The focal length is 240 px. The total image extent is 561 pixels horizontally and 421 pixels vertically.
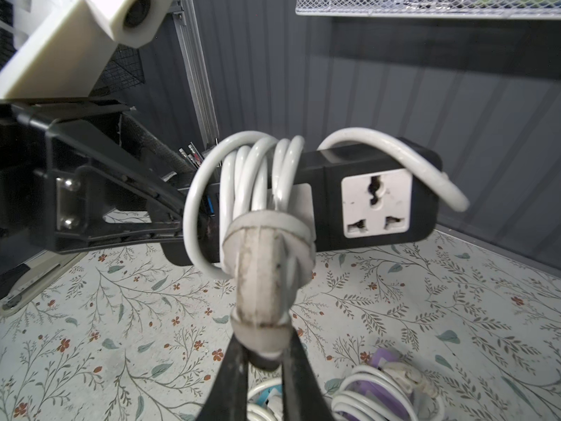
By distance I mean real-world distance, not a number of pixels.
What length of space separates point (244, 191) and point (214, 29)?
0.701 meters

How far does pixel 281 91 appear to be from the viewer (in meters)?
0.601

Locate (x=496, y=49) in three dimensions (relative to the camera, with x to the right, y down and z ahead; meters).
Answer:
(0.312, -0.218, 0.356)

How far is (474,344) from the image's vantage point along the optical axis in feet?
1.188

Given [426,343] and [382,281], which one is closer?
[426,343]

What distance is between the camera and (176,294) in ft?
1.389

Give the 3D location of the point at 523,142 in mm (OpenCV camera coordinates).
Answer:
(384, -101, 395)

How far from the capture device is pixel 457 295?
1.360ft

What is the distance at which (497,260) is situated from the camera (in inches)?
18.05

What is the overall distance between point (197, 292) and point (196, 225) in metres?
0.347

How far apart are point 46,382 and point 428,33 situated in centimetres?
76.8

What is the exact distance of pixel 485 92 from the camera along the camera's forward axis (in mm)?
387

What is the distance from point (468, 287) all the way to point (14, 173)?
0.563 metres

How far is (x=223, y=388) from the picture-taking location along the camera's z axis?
0.062m

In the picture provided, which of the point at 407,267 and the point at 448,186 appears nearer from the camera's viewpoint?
the point at 448,186

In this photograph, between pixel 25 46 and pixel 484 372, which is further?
pixel 484 372

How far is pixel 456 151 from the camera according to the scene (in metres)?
0.454
